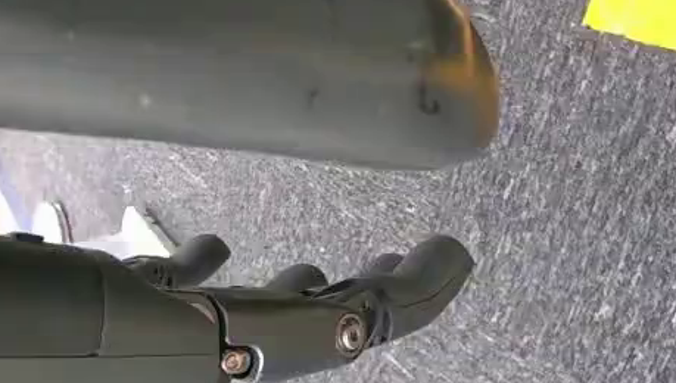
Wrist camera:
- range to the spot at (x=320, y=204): 737 millimeters
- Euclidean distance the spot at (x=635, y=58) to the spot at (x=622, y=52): 11 millimeters
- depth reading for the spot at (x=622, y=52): 482 millimeters
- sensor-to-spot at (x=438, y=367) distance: 609 millimeters
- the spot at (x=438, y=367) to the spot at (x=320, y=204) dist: 230 millimeters
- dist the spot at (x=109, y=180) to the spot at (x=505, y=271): 881 millimeters
